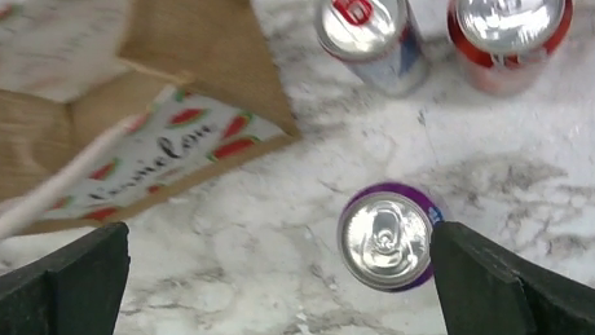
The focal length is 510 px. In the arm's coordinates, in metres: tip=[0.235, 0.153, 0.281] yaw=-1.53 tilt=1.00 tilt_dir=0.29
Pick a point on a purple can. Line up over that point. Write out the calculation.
Purple can: pixel (388, 220)
Spot straight below the gripper: (381, 217)
Error right in the image ~ 0.004 m
Error up in the image ~ -0.002 m
Image right, in the arm's axes = (cos(yaw), sin(yaw)) = (cos(-1.53), sin(-1.53)) = (0.041, -0.999)
Image up, in the arm's axes = (-sin(yaw), cos(yaw)) = (0.999, 0.041)
Move = error right * image right + error up * image up = 0.004 * (0.041, -0.999) + (-0.002) * (0.999, 0.041) = (-0.002, -0.004) m
New position = tip + move = (0.235, 0.153) + (-0.002, -0.004) = (0.233, 0.149) m
Length of the move = sqrt((-0.002)**2 + (-0.004)**2) = 0.004 m
Lined up before moving (within 0.02 m)? 0.004 < 0.02, so yes
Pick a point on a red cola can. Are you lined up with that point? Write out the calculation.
Red cola can: pixel (510, 7)
Spot straight below the gripper: (381, 217)
Error right in the image ~ 0.073 m
Error up in the image ~ 0.110 m
Image right, in the arm's axes = (cos(yaw), sin(yaw)) = (cos(-1.53), sin(-1.53)) = (0.041, -0.999)
Image up, in the arm's axes = (-sin(yaw), cos(yaw)) = (0.999, 0.041)
Move = error right * image right + error up * image up = 0.073 * (0.041, -0.999) + 0.110 * (0.999, 0.041) = (0.113, -0.068) m
New position = tip + move = (0.235, 0.153) + (0.113, -0.068) = (0.348, 0.085) m
Length of the move = sqrt(0.113**2 + (-0.068)**2) = 0.132 m
Lined up (within 0.02 m)? 0.132 >= 0.02, so no
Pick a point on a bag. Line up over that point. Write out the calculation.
Bag: pixel (113, 91)
Spot straight below the gripper: (381, 217)
Error right in the image ~ -0.272 m
Error up in the image ~ 0.115 m
Image right, in the arm's axes = (cos(yaw), sin(yaw)) = (cos(-1.53), sin(-1.53)) = (0.041, -0.999)
Image up, in the arm's axes = (-sin(yaw), cos(yaw)) = (0.999, 0.041)
Move = error right * image right + error up * image up = -0.272 * (0.041, -0.999) + 0.115 * (0.999, 0.041) = (0.104, 0.276) m
New position = tip + move = (0.235, 0.153) + (0.104, 0.276) = (0.339, 0.429) m
Length of the move = sqrt(0.104**2 + 0.276**2) = 0.295 m
Lined up before moving (within 0.02 m)? 0.295 >= 0.02, so no
